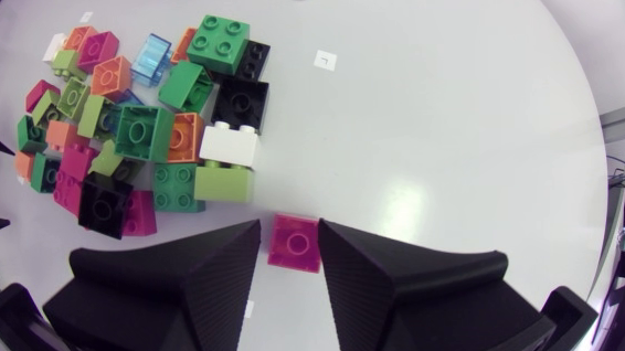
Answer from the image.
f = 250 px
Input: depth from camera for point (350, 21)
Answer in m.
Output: 0.185
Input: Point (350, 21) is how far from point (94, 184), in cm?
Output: 22.5
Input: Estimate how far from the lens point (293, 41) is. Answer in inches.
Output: 7.0
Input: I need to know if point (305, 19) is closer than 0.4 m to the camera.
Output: yes
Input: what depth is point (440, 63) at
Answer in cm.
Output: 19.4
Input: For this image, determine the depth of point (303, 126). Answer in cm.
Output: 17.3
